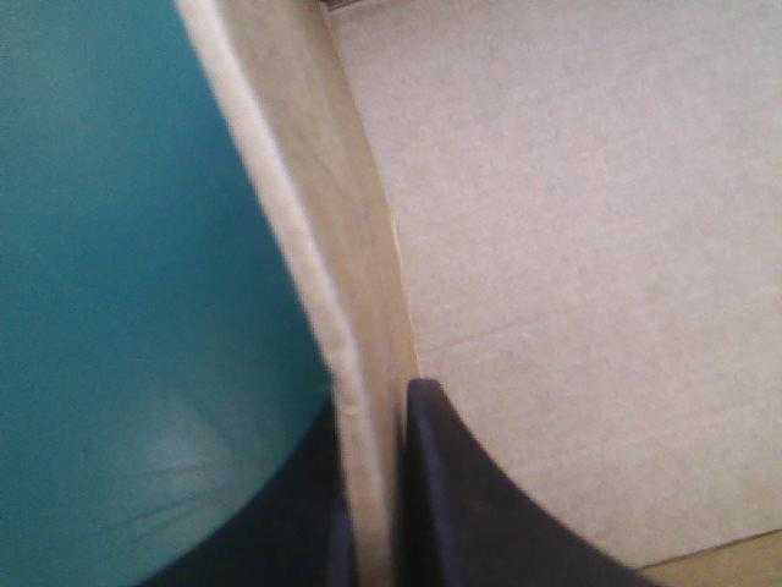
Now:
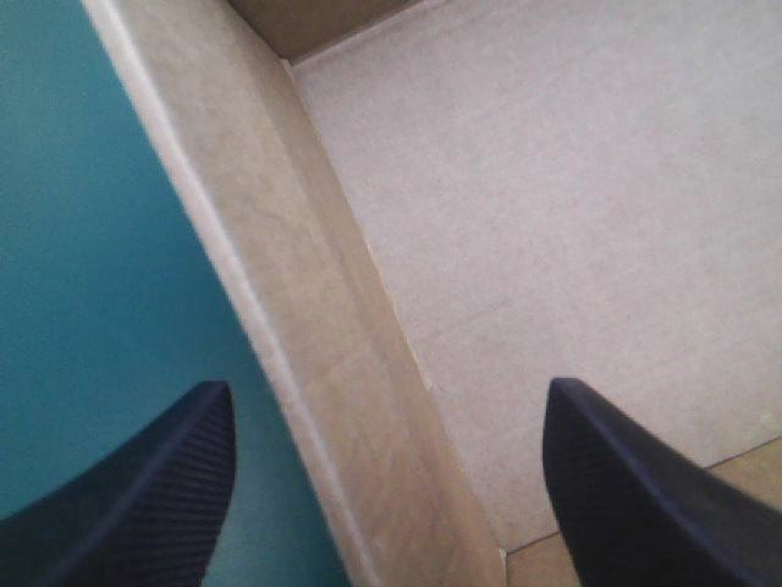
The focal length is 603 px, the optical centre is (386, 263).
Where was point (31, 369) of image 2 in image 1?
out of view
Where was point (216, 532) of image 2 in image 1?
on the gripper
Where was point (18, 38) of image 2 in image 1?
out of view
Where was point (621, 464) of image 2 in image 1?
on the gripper
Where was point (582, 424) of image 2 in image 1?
on the gripper
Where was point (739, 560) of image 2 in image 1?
on the gripper
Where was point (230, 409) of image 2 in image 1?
on the gripper
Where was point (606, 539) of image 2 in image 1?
on the gripper
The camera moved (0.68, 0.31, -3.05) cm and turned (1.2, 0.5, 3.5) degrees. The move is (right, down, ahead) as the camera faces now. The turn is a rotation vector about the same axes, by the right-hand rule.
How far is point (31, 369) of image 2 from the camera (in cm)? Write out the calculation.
Match in image 1: out of view, so can't triangulate
Estimated depth ≈ 20.7 cm
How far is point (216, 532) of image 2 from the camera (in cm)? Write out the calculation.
Match in image 1: it moves with the camera, so can't triangulate
Estimated depth ≈ 11.0 cm
